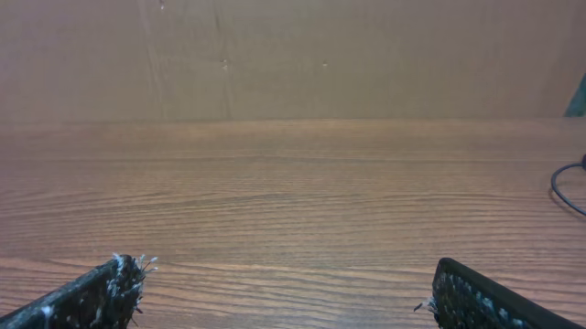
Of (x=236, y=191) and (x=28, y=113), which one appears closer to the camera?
(x=236, y=191)

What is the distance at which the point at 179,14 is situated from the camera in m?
0.539

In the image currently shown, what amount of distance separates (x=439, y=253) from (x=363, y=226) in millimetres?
81

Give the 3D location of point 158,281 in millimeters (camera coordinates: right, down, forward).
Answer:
(-129, 116, 290)

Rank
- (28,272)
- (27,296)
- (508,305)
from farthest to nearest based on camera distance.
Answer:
(28,272) → (27,296) → (508,305)

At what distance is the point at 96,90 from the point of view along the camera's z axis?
62.3 cm

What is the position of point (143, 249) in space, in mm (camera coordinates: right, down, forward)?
(-162, 95, 326)

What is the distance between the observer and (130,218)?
0.371 m

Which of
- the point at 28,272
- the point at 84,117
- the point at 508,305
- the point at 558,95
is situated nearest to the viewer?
the point at 508,305

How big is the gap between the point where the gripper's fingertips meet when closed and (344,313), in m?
0.190

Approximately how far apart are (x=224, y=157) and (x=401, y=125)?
340mm

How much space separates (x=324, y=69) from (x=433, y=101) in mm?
227

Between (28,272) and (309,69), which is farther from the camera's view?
(309,69)

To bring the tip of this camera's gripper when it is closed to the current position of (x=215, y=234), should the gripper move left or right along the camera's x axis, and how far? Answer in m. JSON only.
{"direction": "left", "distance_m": 0.086}

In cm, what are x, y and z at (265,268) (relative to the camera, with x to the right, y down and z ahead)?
(-2.4, 10.6, 29.7)

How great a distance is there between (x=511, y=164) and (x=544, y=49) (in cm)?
25.2

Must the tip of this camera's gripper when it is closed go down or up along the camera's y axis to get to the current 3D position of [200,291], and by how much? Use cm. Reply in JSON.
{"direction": "down", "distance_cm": 8.6}

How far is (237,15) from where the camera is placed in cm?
53.4

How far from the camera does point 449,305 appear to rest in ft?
0.282

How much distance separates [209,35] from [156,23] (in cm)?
10.1

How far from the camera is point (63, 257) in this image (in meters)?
0.320

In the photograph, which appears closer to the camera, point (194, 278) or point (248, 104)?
point (194, 278)

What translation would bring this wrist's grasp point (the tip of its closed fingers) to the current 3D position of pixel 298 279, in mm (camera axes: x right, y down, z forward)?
(9, 77, 190)

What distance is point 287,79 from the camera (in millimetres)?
586

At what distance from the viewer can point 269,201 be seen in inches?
15.30

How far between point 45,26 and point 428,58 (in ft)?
2.404

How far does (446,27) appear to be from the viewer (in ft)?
1.708
